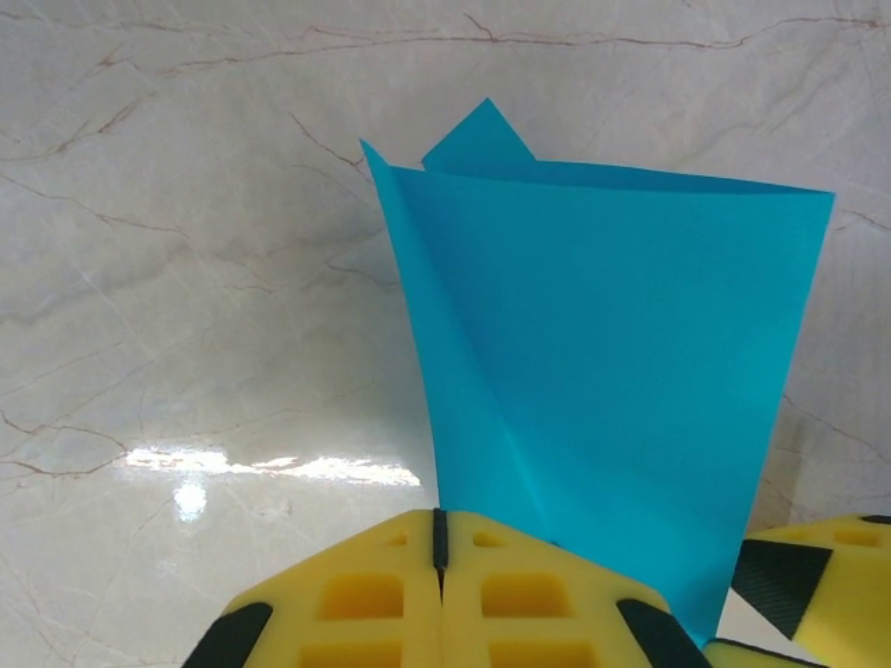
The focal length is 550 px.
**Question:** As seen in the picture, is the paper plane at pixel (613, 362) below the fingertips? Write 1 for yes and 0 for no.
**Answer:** 0

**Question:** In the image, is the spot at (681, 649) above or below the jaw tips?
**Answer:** below

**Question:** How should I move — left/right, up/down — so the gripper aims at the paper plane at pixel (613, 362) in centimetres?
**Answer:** 4.3 right, 0.7 up

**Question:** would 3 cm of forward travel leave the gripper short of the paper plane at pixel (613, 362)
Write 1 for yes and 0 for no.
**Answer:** 1

